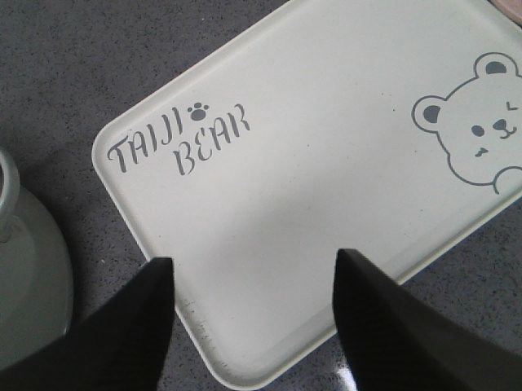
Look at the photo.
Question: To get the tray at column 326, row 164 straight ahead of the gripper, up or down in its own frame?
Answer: It's down in the gripper's frame.

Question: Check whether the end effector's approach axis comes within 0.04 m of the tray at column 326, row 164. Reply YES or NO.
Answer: NO.

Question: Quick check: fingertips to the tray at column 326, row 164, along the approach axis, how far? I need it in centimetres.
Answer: 22.7 cm along the approach axis.

